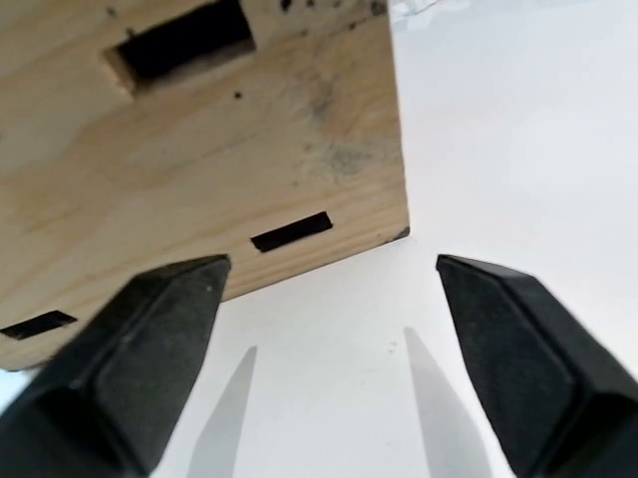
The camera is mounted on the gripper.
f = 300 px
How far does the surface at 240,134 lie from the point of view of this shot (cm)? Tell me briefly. The depth of the surface at 240,134 is 9.7 centimetres.
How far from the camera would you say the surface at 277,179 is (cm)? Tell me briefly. The surface at 277,179 appears at a camera distance of 11.4 centimetres.
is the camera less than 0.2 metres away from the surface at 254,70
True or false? True.
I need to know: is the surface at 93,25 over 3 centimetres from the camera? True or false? True.
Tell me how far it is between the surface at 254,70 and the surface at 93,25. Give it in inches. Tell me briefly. Measured point to point, the surface at 254,70 and the surface at 93,25 are 1.5 inches apart.
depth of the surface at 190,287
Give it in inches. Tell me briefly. From where the picture was taken, the surface at 190,287 is about 3.0 inches away.
